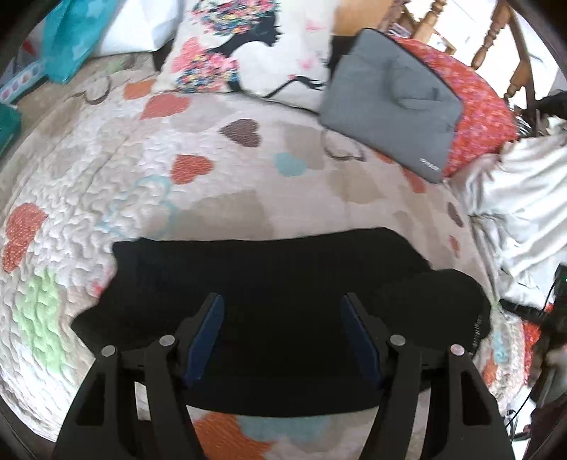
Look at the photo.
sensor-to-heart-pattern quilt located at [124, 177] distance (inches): 8.3
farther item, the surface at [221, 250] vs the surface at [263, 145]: surface at [263, 145]
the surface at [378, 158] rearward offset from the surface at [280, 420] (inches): 11.0
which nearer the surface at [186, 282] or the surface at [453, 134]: surface at [186, 282]
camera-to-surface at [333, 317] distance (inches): 6.9
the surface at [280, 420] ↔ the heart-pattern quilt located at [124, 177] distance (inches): 12.4
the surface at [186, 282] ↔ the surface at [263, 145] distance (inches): 9.8
